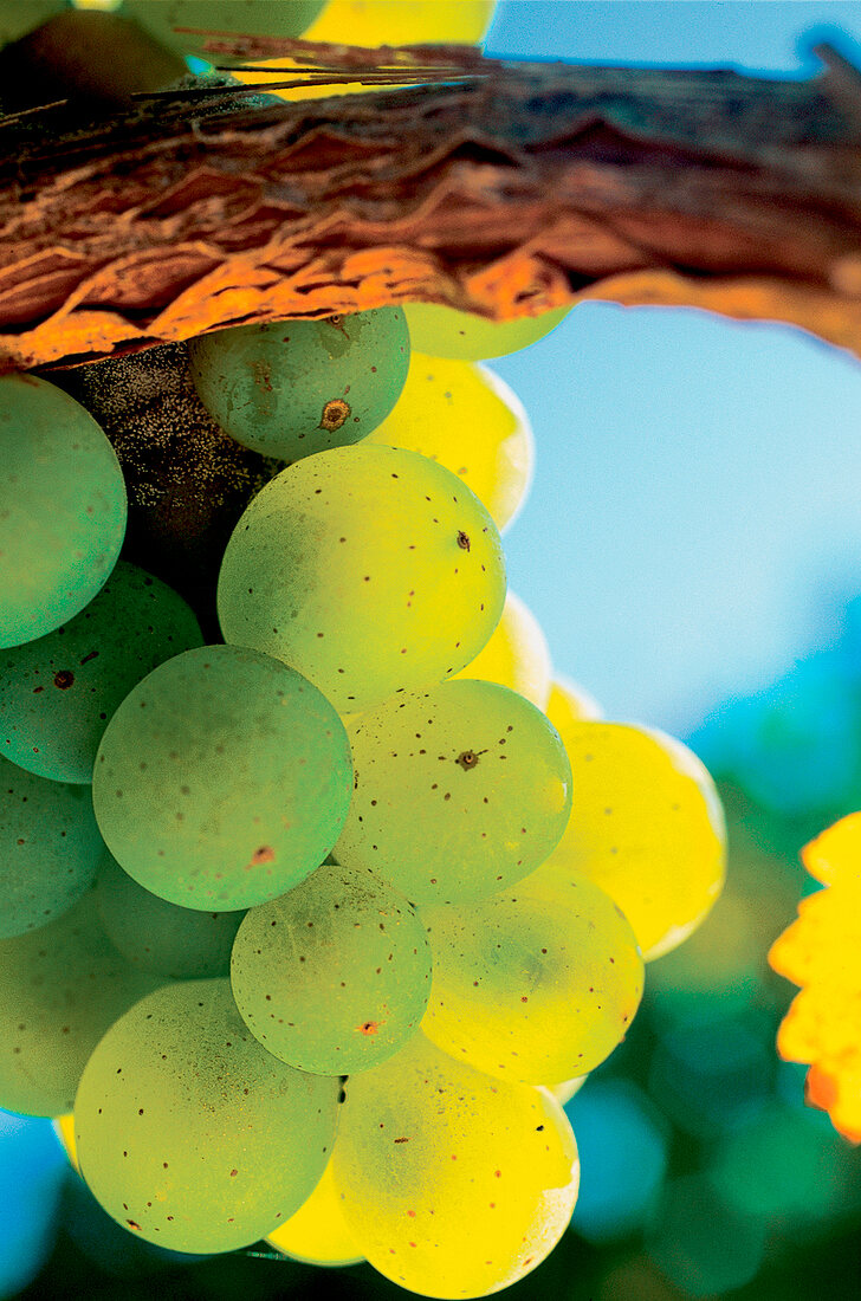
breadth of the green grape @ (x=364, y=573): 0.6 inches
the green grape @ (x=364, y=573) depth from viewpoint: 2.4 inches
